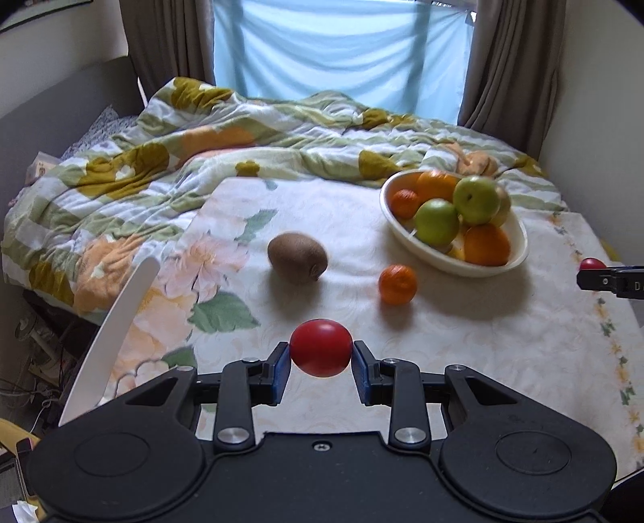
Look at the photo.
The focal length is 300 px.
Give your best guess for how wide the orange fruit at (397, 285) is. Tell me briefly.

About 3.6 cm.

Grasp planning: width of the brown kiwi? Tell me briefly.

Looks like 5.8 cm.

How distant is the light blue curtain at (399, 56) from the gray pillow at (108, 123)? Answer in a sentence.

I get 139.3 cm.

